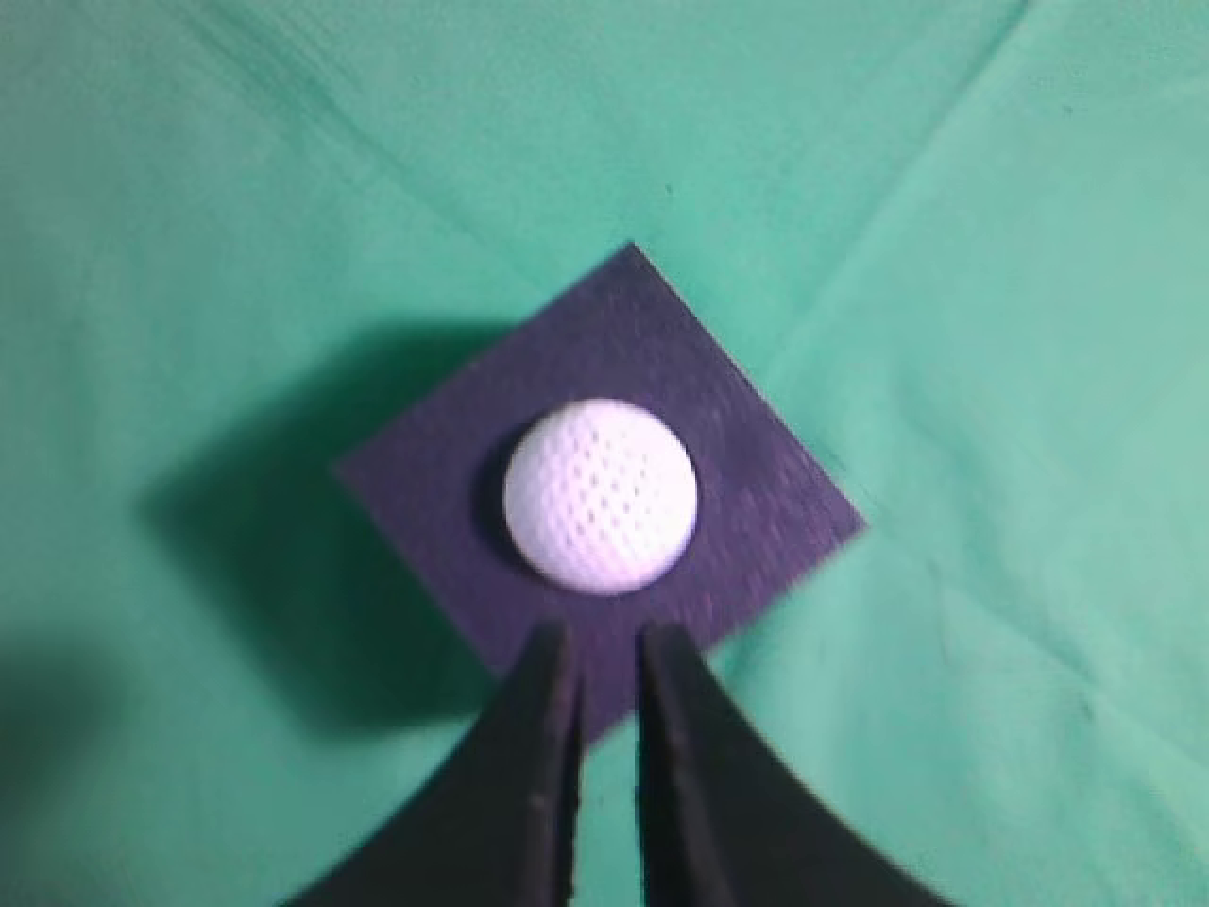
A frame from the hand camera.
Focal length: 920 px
<question>Point to the large dark navy matte cube, then give the depth in inches.</question>
<answer>column 754, row 499, 8 inches</answer>
<question>Find the small white dimpled ball. Give the pixel, then the depth in inches.</question>
<answer>column 601, row 496, 7 inches</answer>
